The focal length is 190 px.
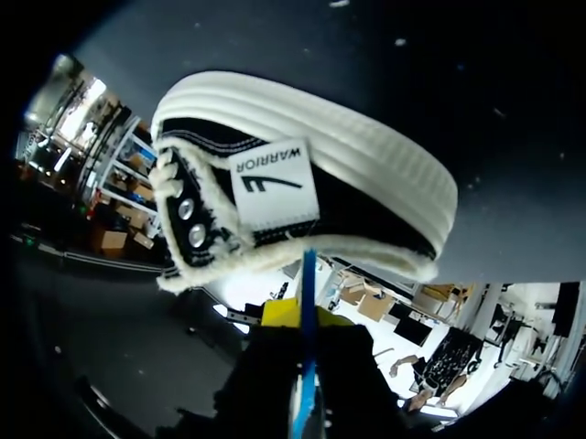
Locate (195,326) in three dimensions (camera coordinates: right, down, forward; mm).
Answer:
(-2513, 2101, 3508)

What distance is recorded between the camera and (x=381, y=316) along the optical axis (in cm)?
169.0

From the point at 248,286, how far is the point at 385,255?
166.90 inches

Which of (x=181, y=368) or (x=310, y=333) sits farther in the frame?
(x=181, y=368)

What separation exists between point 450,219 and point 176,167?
0.534ft

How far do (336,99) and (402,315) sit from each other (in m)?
3.44

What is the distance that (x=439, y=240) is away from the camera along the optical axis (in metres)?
0.08

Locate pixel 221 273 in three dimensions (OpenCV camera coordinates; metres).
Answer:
(-0.036, 0.017, 0.076)

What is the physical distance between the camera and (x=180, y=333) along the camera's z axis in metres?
3.15

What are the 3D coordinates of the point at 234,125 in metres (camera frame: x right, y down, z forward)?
(-0.035, -0.054, 0.079)

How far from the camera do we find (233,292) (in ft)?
13.35

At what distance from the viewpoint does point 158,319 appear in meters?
2.95

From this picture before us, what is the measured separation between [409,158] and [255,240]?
0.07 m

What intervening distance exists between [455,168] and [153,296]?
481.6cm

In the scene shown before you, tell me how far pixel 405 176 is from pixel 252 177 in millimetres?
64

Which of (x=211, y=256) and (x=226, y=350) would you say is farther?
(x=226, y=350)

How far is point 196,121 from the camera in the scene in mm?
86

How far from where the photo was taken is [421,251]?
76 millimetres

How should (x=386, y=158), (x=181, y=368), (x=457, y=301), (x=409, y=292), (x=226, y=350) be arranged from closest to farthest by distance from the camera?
(x=386, y=158) < (x=409, y=292) < (x=457, y=301) < (x=181, y=368) < (x=226, y=350)

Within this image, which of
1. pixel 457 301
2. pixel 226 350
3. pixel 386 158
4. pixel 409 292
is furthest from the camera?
pixel 226 350

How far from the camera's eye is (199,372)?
8.924 ft

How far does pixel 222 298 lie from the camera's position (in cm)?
416.5

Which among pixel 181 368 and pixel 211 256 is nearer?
pixel 211 256
